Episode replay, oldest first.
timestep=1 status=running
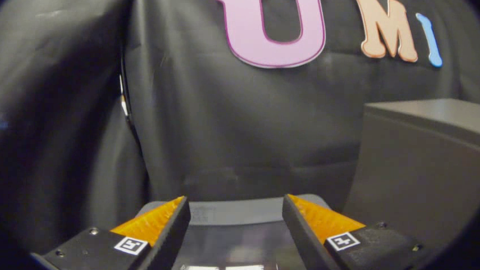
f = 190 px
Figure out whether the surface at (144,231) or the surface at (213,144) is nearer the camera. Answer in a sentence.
Checking the surface at (213,144) against the surface at (144,231), the one with less depth is the surface at (144,231).

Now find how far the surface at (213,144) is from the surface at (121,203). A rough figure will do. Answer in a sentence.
As the crow flies, the surface at (121,203) to the surface at (213,144) is 29 cm.

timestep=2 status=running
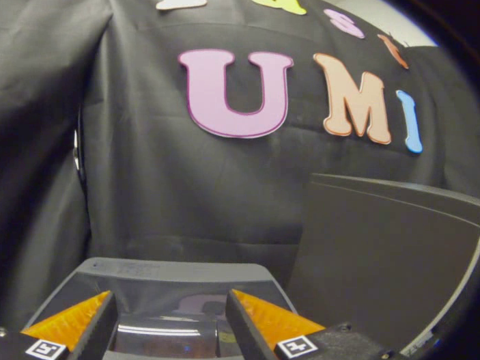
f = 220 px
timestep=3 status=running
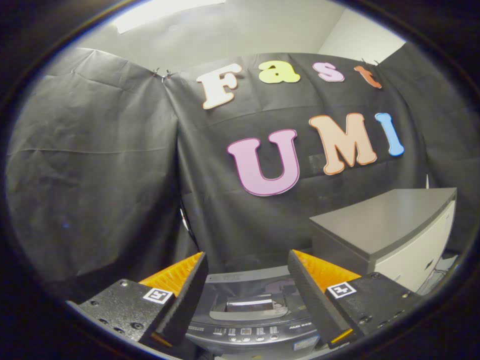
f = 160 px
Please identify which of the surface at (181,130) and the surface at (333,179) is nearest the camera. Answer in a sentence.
Weighing the surface at (181,130) against the surface at (333,179) for camera distance, the nearer is the surface at (333,179).

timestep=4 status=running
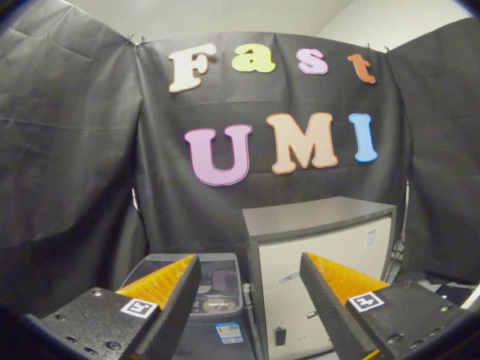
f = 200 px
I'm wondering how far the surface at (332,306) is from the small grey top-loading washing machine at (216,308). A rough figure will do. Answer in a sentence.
From the small grey top-loading washing machine at (216,308) to the surface at (332,306) it is 53 cm.

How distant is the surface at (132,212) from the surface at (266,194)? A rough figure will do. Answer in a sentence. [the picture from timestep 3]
The distance of the surface at (266,194) from the surface at (132,212) is about 49 cm.

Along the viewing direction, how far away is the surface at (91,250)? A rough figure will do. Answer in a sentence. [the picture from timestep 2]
The camera sees the surface at (91,250) at a depth of 44 cm.

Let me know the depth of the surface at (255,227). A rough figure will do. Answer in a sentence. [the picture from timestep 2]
Along the camera's viewing axis, the surface at (255,227) is 53 cm out.

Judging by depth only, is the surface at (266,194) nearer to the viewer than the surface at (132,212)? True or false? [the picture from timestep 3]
false

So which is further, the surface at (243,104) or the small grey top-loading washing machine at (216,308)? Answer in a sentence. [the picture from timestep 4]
Measured from the camera, the farther of the surface at (243,104) and the small grey top-loading washing machine at (216,308) is the surface at (243,104).

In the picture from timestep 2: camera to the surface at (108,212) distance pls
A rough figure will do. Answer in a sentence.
Seen from the camera, the surface at (108,212) lies at a depth of 44 cm.

